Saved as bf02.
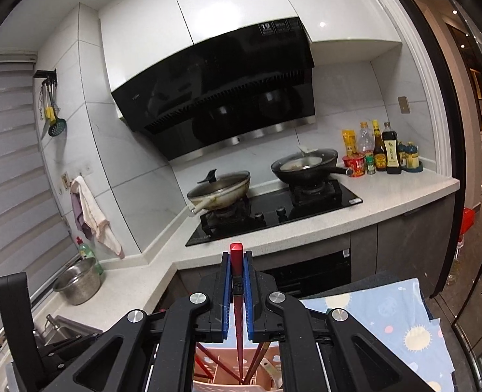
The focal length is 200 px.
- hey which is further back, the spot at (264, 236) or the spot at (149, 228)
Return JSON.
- {"result": "spot at (149, 228)"}
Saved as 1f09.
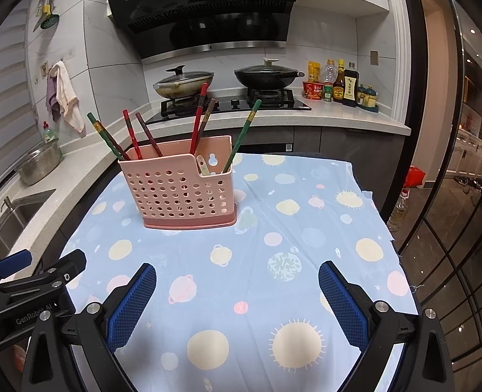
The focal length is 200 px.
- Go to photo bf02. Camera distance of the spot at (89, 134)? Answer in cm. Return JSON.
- {"result_cm": 62.5}
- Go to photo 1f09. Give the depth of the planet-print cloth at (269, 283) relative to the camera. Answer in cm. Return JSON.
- {"result_cm": 26.1}
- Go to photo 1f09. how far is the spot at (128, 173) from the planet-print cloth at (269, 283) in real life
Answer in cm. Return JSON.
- {"result_cm": 28.0}
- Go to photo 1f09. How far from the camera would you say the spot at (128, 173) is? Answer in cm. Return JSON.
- {"result_cm": 29.8}
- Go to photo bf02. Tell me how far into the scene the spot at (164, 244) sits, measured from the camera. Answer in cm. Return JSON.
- {"result_cm": 92.2}
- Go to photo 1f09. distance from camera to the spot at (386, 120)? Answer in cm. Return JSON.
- {"result_cm": 78.1}
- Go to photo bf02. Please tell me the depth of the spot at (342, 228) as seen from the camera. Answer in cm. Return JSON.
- {"result_cm": 62.0}
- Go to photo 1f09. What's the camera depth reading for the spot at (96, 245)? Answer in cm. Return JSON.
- {"result_cm": 32.7}
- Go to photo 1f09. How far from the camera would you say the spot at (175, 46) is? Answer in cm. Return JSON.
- {"result_cm": 91.7}
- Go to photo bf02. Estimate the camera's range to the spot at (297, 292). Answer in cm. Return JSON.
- {"result_cm": 74.1}
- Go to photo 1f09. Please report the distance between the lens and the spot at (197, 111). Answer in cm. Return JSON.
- {"result_cm": 28.5}
